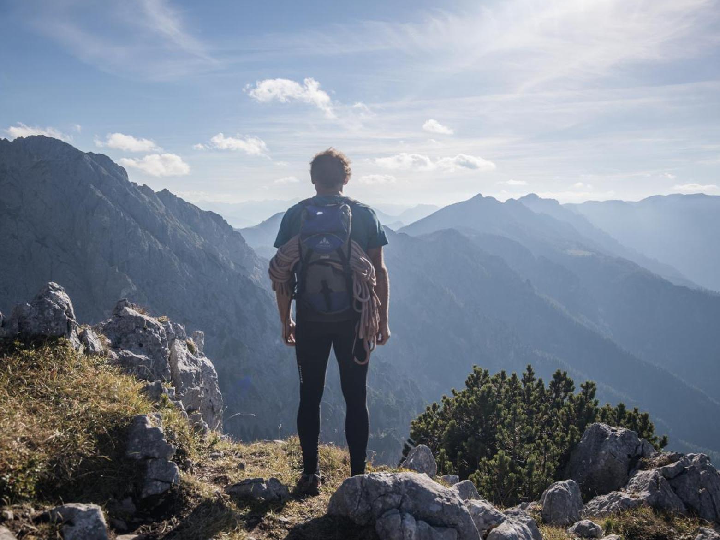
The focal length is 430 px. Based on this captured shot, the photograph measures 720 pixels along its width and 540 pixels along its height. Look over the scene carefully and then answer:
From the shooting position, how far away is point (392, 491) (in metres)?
4.95

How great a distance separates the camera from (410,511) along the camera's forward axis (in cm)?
478

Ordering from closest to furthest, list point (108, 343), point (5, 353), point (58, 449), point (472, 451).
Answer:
point (58, 449) < point (5, 353) < point (108, 343) < point (472, 451)

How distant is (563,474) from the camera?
10604 millimetres

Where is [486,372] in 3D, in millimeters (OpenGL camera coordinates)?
(4169, -3410, -14729)

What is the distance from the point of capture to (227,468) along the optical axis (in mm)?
6636

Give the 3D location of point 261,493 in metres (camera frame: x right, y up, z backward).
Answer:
(-1.29, -2.90, -5.58)

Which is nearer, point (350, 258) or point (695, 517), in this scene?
point (350, 258)

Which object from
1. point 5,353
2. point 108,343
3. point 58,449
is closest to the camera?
point 58,449

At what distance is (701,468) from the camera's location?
26.8ft

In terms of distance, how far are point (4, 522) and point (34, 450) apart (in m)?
0.87

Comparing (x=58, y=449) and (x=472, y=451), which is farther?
(x=472, y=451)

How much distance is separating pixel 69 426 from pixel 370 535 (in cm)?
372

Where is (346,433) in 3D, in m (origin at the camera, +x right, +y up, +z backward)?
(-0.22, -2.36, -6.26)

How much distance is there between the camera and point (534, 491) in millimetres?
9366

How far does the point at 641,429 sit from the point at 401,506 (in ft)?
36.0

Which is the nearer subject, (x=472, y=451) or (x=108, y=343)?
(x=108, y=343)

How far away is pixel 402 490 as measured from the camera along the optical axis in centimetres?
494

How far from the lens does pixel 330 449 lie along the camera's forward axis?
8115 millimetres

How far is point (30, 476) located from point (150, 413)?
1665 mm

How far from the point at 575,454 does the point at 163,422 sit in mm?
9488

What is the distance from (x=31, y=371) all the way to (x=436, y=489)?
18.7ft

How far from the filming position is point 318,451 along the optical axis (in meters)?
7.13
